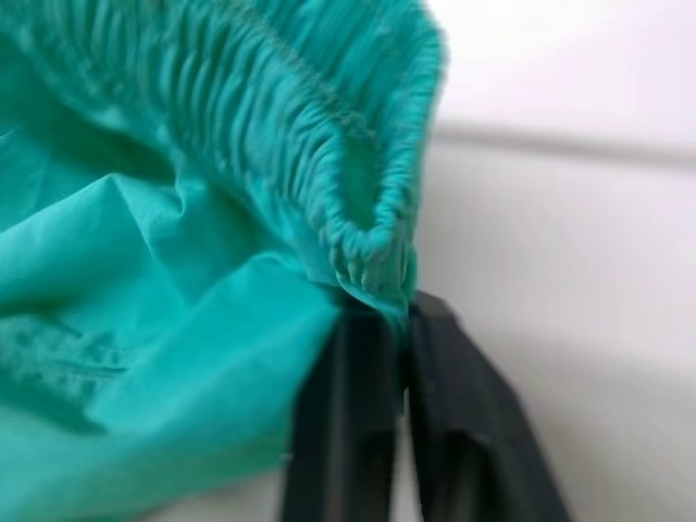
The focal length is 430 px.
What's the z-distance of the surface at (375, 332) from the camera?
0.070 m

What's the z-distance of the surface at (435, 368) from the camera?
0.069 m

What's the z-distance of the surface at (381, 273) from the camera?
0.073 m

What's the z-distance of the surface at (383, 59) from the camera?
0.085 m

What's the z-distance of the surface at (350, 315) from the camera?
0.071 m

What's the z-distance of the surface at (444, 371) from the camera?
0.068 m

